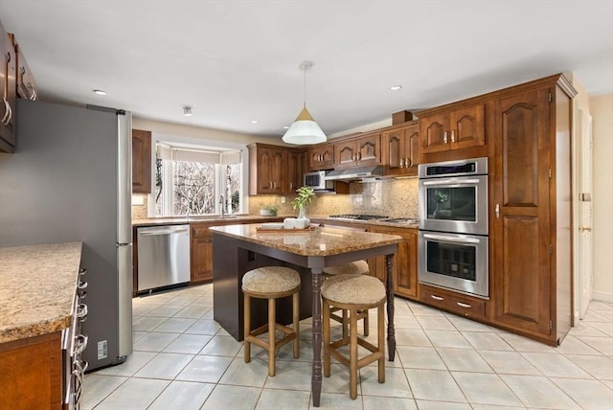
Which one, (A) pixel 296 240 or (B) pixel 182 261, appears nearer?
(A) pixel 296 240

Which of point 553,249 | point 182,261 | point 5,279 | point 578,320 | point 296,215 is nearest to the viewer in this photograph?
point 5,279

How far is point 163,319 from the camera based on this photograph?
3.09 metres

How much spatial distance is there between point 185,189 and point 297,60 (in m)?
3.24

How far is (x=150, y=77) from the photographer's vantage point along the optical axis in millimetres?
2910

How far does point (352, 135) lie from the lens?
4641mm

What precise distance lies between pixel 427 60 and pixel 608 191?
2687 millimetres

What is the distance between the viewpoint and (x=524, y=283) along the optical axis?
2627mm

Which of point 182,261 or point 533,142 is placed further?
point 182,261

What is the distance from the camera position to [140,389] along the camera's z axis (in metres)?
1.94

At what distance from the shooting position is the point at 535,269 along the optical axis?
2562 millimetres

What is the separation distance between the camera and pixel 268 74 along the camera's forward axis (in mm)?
2848

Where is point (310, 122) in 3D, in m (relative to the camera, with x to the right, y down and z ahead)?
(0.04, -0.70, 2.51)

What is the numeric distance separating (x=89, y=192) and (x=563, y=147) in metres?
3.79

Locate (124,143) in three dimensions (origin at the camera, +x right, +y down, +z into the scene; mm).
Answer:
(-1317, -448, 2154)

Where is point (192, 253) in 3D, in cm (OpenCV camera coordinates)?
(-165, 70, 431)

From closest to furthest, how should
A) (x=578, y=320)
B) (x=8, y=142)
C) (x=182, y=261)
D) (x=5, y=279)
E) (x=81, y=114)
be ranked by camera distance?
(x=5, y=279) → (x=8, y=142) → (x=81, y=114) → (x=578, y=320) → (x=182, y=261)

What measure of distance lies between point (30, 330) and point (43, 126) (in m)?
1.79

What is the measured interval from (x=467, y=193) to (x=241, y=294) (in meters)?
2.37

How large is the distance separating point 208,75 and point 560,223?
3.44m

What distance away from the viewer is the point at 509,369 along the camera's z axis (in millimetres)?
2160

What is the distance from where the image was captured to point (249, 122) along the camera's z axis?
182 inches

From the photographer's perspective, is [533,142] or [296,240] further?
[533,142]
